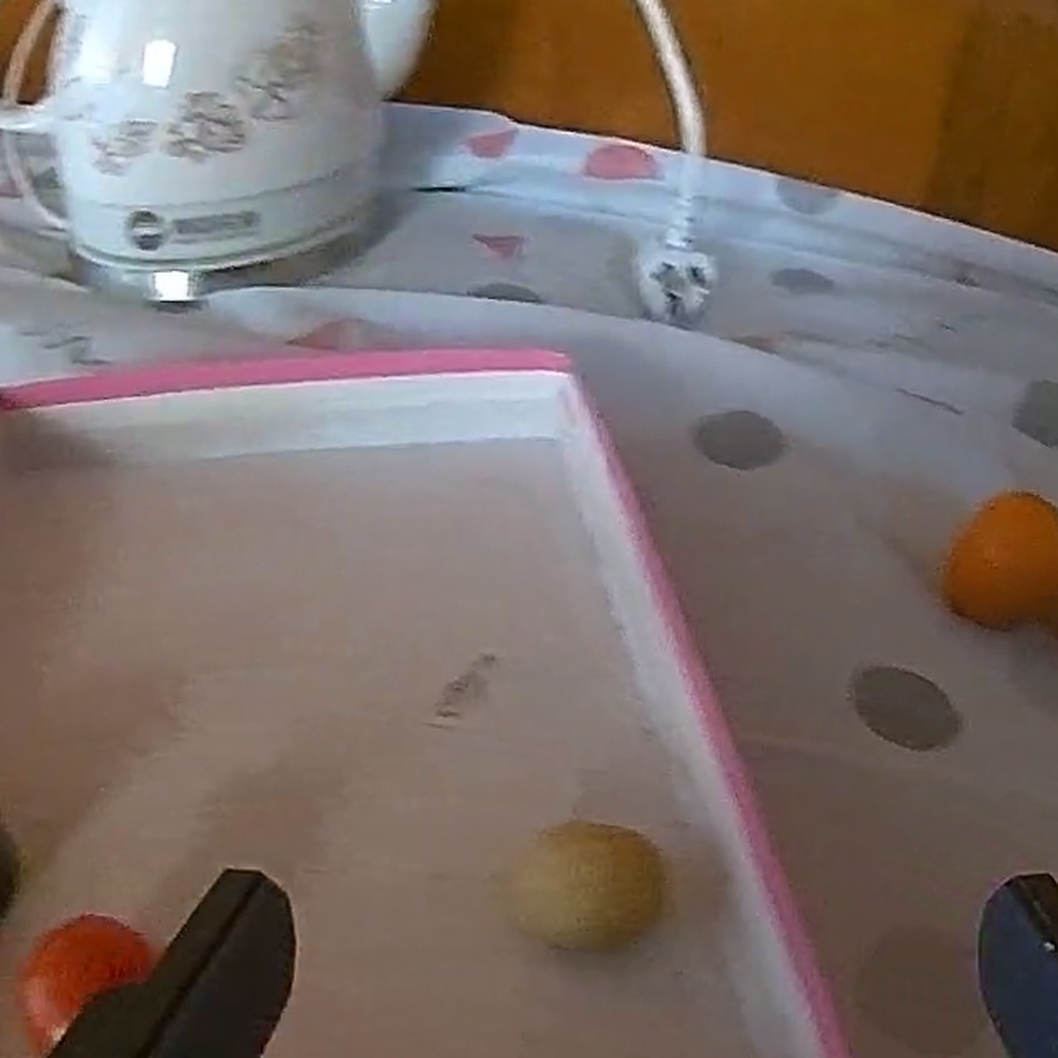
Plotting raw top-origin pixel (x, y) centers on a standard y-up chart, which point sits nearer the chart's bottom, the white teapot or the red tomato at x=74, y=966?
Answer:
the white teapot
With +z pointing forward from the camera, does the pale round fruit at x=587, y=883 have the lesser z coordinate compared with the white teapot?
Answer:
yes
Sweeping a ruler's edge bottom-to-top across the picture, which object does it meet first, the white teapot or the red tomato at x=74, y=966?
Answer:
the red tomato
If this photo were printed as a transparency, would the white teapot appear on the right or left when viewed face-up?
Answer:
left
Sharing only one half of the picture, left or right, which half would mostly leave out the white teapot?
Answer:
right
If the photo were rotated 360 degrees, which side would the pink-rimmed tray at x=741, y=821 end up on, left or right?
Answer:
right
